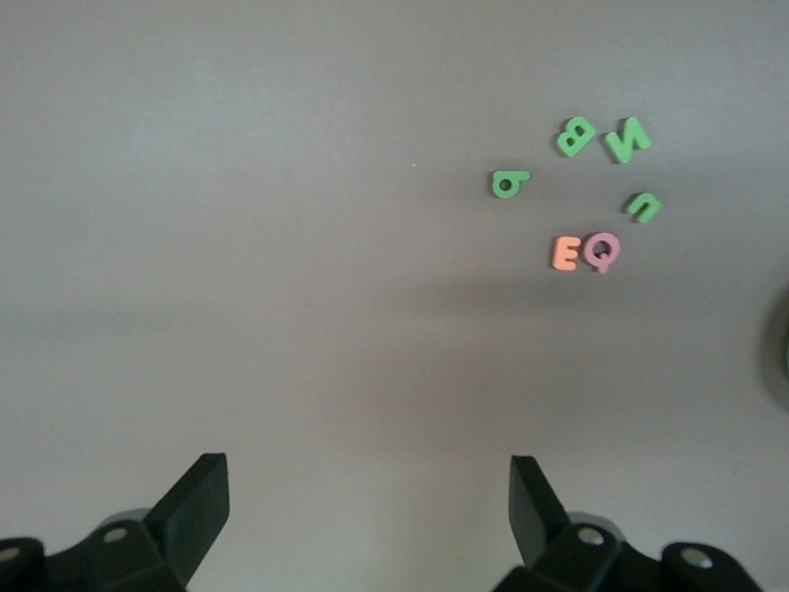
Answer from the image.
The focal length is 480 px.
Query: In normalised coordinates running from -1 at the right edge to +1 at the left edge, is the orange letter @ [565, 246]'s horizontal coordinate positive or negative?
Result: negative
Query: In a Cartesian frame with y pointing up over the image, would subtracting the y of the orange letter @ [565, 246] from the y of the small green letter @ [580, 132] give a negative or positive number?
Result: positive
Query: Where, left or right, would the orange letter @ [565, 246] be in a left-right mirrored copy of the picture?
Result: left
